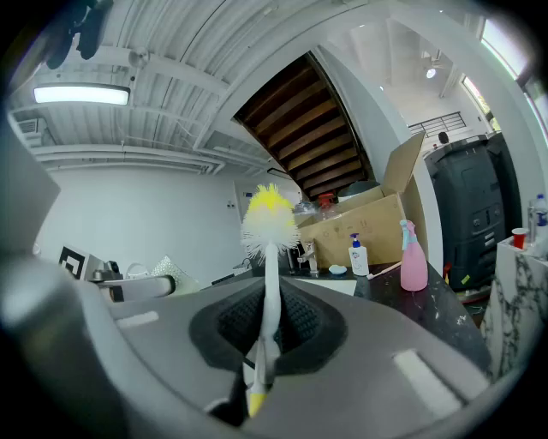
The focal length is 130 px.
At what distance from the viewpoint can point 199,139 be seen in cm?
164.3

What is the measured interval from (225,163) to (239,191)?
2.656 ft

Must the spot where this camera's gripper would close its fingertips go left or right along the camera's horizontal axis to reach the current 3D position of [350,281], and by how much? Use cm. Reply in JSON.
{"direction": "right", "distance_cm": 30.0}

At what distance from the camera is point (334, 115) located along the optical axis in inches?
58.02

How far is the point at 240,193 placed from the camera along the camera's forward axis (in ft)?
9.91

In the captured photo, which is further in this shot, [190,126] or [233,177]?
[233,177]

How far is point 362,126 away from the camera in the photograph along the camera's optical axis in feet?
4.11

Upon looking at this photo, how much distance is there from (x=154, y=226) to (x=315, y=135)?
2.85 meters

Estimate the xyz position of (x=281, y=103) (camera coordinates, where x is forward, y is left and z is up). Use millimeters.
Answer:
(1472, -95, 1563)

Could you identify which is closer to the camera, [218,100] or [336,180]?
[218,100]

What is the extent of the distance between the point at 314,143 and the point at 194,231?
248.3cm

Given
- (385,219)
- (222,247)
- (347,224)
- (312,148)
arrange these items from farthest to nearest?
1. (222,247)
2. (312,148)
3. (347,224)
4. (385,219)

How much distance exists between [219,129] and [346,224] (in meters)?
2.07

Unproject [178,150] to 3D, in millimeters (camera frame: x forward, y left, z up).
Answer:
(1825, 1692, 1138)

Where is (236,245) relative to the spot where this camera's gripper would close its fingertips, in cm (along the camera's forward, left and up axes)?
(244.1, 76.7, -57.4)

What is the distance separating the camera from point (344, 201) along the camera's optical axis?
0.96m

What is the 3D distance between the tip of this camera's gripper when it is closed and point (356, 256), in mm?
484

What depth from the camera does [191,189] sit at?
7.178 feet

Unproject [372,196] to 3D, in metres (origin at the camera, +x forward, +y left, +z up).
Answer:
(0.843, -0.743, 0.139)

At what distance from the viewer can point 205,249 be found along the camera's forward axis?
2079 mm

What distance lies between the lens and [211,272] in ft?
6.58

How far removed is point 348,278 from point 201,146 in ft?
8.20

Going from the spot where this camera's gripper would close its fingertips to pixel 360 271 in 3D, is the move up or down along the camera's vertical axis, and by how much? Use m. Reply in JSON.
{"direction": "down", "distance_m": 0.169}

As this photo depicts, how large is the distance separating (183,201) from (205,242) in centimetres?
82.4

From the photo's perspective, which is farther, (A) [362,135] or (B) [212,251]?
(B) [212,251]

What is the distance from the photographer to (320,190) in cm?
257.0

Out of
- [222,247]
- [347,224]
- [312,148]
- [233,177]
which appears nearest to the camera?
[347,224]
